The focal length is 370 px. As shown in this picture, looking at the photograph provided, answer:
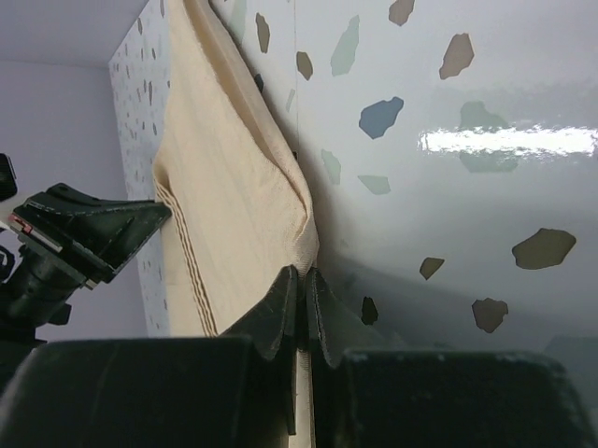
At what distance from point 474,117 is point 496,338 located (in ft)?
0.186

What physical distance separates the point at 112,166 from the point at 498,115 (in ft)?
2.452

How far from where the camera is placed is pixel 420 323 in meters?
0.116

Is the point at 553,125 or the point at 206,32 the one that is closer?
the point at 553,125

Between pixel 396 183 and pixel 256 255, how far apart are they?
11.2 centimetres

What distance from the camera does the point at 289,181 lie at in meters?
0.157

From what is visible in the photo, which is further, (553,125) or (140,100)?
(140,100)

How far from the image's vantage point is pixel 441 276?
10.6 centimetres

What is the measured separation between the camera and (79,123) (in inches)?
25.84

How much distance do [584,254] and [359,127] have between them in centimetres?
7.5

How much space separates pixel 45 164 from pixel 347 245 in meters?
0.701

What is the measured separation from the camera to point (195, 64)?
21.6 centimetres

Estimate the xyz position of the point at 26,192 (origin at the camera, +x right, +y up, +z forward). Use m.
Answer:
(-0.272, 0.036, 0.353)

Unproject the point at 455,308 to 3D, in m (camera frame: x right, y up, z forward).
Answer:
(0.042, -0.022, 0.104)

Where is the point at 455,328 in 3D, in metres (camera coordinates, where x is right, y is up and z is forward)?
(0.043, -0.028, 0.105)

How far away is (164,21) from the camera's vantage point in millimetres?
294

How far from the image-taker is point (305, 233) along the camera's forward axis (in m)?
0.142

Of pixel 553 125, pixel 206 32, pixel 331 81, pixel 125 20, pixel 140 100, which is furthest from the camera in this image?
pixel 140 100

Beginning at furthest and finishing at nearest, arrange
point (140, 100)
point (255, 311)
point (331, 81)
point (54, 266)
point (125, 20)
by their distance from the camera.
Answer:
point (140, 100) > point (125, 20) > point (54, 266) > point (331, 81) > point (255, 311)

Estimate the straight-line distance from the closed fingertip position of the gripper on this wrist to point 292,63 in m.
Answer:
0.087

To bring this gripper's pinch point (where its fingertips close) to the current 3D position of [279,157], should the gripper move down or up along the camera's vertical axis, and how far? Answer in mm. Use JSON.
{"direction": "up", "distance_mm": 50}

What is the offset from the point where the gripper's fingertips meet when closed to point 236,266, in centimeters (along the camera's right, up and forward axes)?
(-4.4, -0.6, 8.8)

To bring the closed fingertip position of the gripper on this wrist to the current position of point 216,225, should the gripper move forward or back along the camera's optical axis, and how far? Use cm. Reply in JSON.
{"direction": "forward", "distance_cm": 10.7}

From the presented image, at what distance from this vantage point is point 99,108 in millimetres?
668

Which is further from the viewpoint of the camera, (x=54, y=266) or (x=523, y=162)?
(x=54, y=266)

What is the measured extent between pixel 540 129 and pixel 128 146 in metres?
0.571

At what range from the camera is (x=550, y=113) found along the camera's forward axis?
0.076 metres
